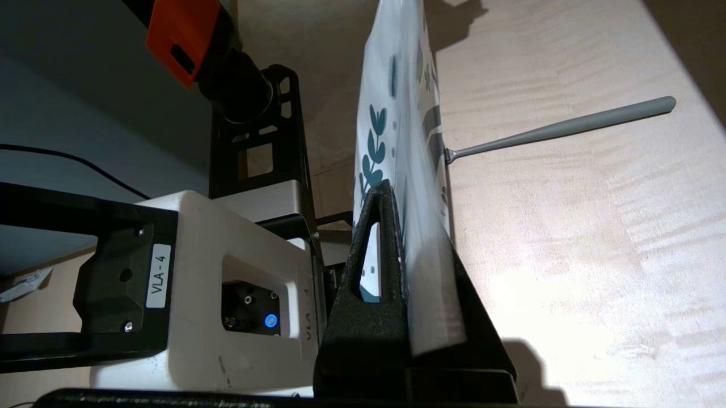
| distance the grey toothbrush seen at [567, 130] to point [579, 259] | 10 cm |
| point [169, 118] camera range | 100 cm |
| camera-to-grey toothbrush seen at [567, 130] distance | 27 cm |
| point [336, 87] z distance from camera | 139 cm |
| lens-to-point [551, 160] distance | 27 cm |
